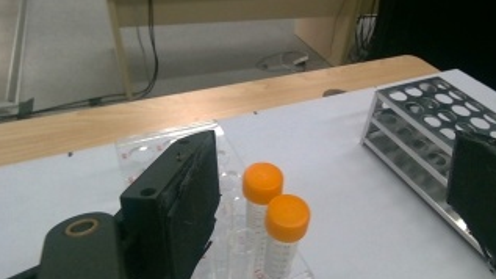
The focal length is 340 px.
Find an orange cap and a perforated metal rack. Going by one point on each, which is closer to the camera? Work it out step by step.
Orange cap: pixel (288, 212), depth ≈ 15.8 cm
Perforated metal rack: pixel (421, 110), depth ≈ 34.2 cm
Depths: 15.8 < 34.2
Closer: orange cap
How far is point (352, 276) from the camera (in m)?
0.271
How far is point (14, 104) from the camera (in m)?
1.424
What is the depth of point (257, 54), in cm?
206.1
